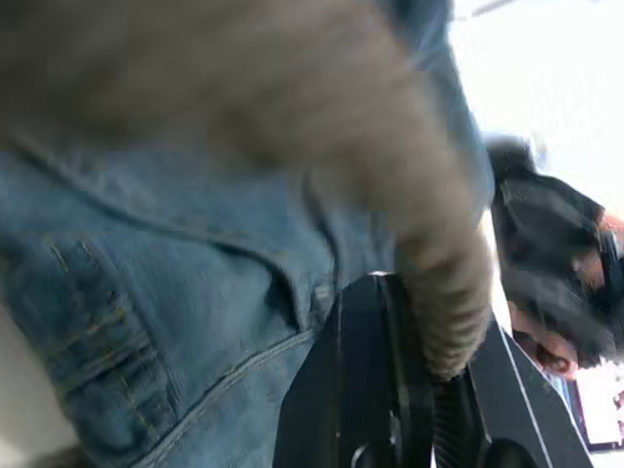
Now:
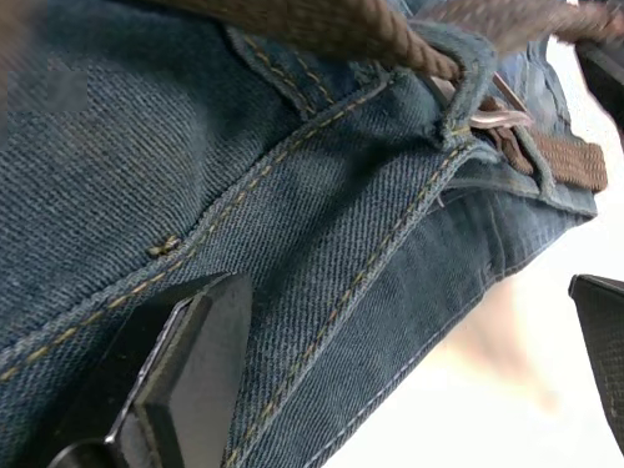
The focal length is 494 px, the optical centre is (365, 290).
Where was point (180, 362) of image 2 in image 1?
on the gripper
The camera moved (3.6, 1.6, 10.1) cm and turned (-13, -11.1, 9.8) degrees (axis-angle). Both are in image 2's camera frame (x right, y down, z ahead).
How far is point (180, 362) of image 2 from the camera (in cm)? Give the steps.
In image 1: it moves with the camera, so can't triangulate
Depth by eye ≈ 6.2 cm
